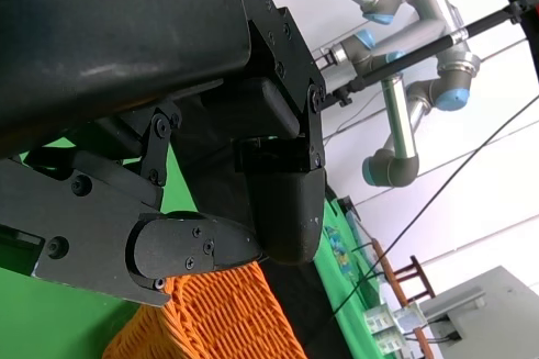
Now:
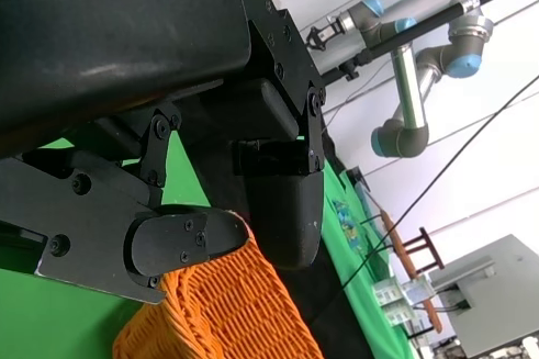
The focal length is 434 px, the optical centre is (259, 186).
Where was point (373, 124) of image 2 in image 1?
[364, 154]
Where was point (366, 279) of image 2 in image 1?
[357, 306]
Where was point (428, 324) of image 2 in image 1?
[420, 354]
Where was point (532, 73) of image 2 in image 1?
[517, 107]
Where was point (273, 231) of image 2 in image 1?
[275, 226]
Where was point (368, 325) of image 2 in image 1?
[359, 352]
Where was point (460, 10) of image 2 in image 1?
[449, 42]
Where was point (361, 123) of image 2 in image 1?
[352, 153]
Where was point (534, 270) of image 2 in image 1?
[523, 301]
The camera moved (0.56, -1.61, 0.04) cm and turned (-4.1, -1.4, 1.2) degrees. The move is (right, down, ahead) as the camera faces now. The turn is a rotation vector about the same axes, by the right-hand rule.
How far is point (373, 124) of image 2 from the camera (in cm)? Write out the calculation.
Same point in image 1: (364, 154)
Lens distortion: small
Without the rotation = (364, 154) rotated by (4.1, 1.4, -1.2) degrees = (375, 120)
Disparity in y = 120 - 124 = -4 px, too small to triangulate
Estimated depth ≈ 180.2 cm
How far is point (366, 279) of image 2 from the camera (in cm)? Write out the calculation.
Same point in image 1: (357, 306)
Lens distortion: small
Without the rotation = (357, 306) rotated by (4.1, 1.4, -1.2) degrees = (369, 272)
Disparity in y = 272 - 279 = -7 px, too small to triangulate
Estimated depth ≈ 96.3 cm
